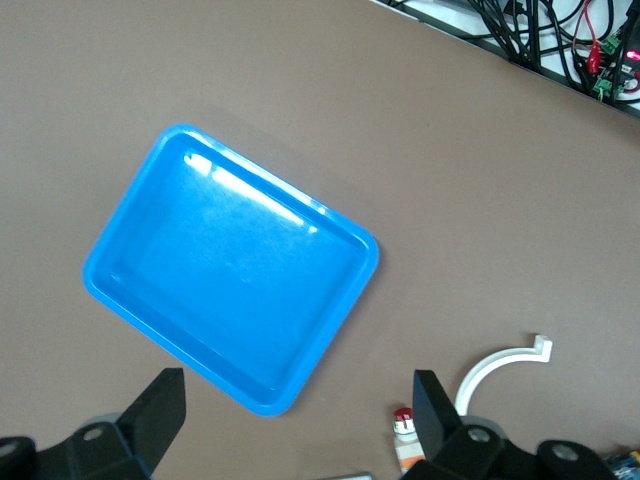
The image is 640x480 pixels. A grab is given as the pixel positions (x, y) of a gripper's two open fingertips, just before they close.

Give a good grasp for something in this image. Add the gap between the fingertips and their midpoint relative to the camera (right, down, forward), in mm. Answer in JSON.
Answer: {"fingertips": [[487, 347], [503, 370]], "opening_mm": 32, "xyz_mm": [207, 137, 462]}

